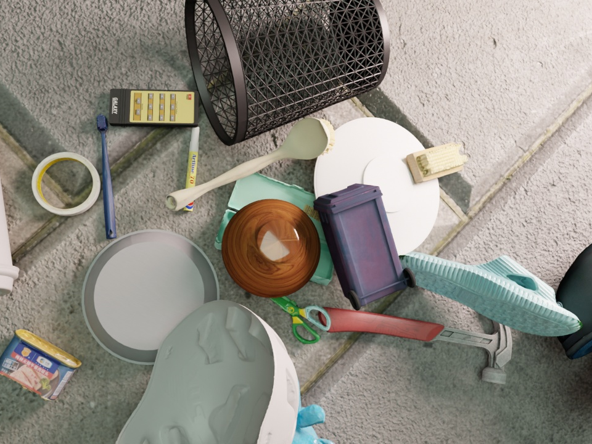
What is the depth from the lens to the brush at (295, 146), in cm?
83.5
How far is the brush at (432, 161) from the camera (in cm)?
91.2
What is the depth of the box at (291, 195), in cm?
87.1
